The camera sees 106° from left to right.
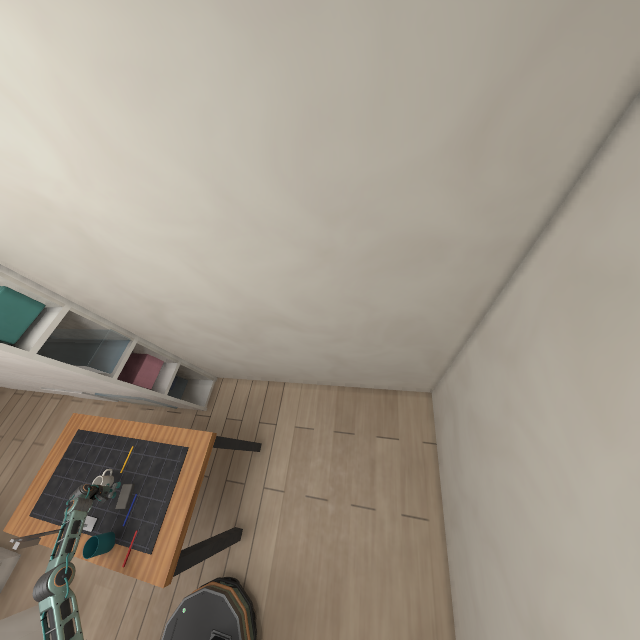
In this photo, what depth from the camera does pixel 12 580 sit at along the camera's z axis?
6.714 feet

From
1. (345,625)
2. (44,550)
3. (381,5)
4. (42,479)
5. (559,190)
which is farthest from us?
(44,550)

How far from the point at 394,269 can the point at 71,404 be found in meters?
4.01

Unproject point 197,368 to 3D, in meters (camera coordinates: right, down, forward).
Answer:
(-1.191, 0.471, 2.323)

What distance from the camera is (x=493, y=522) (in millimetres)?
911

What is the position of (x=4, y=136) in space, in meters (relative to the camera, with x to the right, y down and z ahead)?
(-0.783, -0.456, 0.593)

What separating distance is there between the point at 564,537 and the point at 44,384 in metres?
3.53

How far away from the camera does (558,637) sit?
22.59 inches

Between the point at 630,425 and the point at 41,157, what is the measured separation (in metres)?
1.42

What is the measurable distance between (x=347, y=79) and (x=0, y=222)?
4.252ft

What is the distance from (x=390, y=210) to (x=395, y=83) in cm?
25.3

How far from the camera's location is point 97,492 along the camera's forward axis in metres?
1.27

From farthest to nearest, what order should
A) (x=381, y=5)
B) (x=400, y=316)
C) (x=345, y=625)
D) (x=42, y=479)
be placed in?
(x=42, y=479)
(x=345, y=625)
(x=400, y=316)
(x=381, y=5)

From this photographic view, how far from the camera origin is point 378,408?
82.42 inches

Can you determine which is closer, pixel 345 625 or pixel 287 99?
pixel 287 99

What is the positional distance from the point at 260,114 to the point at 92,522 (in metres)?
2.18

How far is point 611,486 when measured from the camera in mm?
441

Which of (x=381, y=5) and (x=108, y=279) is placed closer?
(x=381, y=5)

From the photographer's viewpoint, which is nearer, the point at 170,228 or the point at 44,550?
the point at 170,228

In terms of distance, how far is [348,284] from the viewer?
92.5 centimetres

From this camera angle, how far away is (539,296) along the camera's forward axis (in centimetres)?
64.4

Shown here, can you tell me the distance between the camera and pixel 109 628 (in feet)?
5.73

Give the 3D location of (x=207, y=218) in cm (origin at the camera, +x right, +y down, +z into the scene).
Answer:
(-34.6, -31.2, 73.4)
